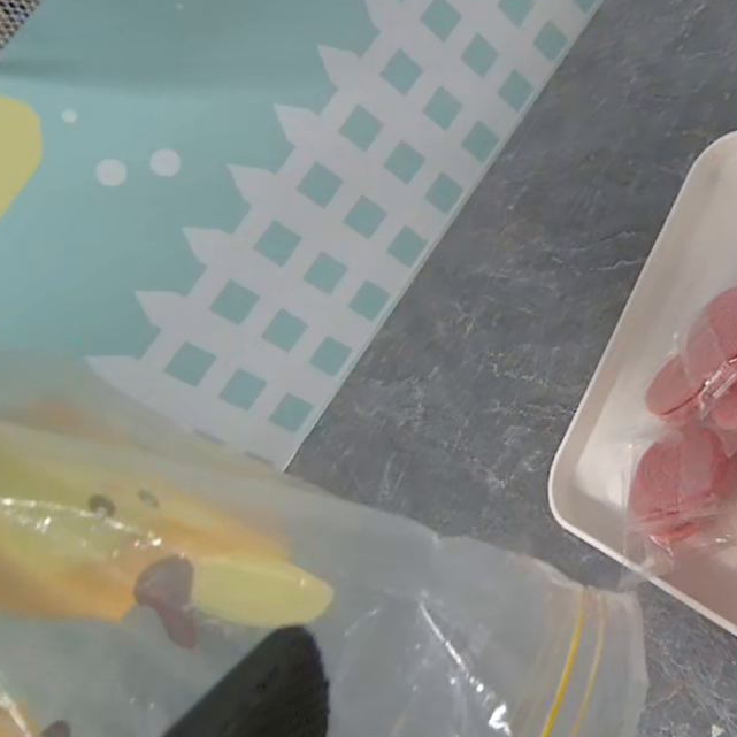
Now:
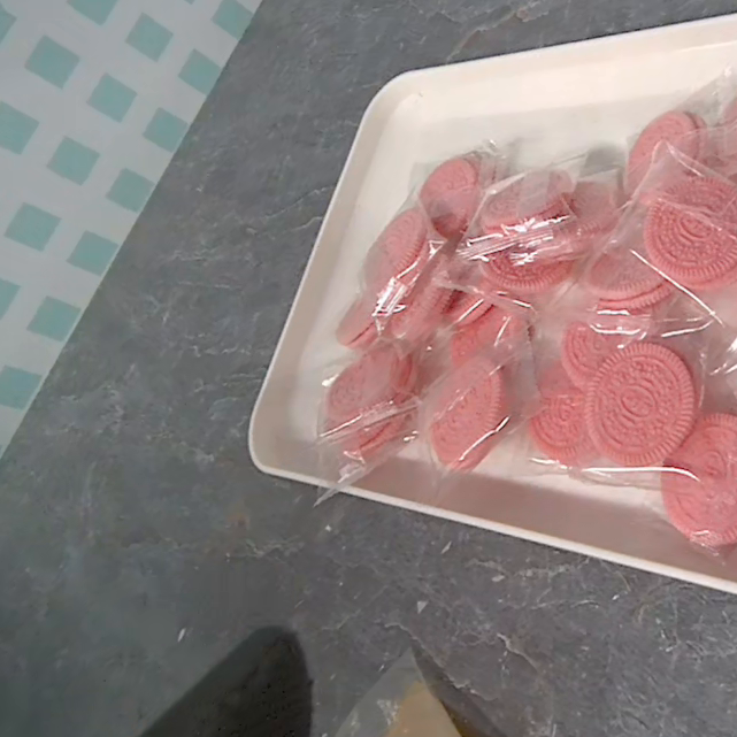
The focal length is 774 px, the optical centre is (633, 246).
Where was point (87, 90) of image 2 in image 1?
[425, 99]
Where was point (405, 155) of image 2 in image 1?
[734, 220]
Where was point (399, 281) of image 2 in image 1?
[732, 366]
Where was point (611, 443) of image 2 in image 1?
out of view
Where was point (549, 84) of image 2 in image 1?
out of view
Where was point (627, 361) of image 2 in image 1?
out of view
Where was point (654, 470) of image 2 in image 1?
out of view
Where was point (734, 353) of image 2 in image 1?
out of view
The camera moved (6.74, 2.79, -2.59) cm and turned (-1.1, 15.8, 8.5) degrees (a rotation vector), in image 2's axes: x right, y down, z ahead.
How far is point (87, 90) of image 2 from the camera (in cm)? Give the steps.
In image 1: (425, 99)
Lens distortion: small, but non-square pixels can throw off triangulation
Depth ≈ 66.6 cm
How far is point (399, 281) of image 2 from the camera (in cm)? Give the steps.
In image 1: (732, 366)
Lens distortion: small, but non-square pixels can throw off triangulation
Depth ≈ 38.1 cm
